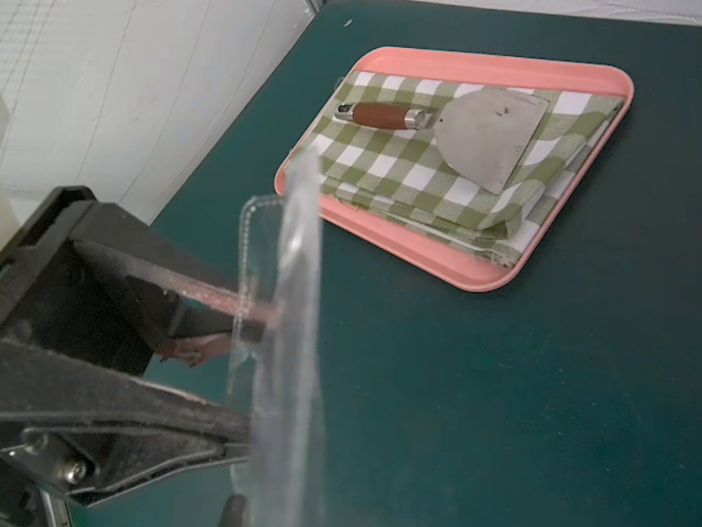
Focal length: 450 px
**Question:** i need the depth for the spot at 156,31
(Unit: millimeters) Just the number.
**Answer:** 577

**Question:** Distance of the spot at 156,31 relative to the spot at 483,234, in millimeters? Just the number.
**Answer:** 487

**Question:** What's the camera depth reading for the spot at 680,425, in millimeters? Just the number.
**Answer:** 321

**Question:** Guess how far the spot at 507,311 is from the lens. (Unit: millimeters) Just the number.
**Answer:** 392

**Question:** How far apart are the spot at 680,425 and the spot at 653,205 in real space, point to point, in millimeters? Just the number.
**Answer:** 152

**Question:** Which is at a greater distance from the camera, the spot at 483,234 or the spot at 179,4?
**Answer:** spot at 179,4

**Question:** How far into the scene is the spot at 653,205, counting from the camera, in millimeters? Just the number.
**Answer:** 394

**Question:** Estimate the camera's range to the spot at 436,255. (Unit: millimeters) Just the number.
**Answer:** 437

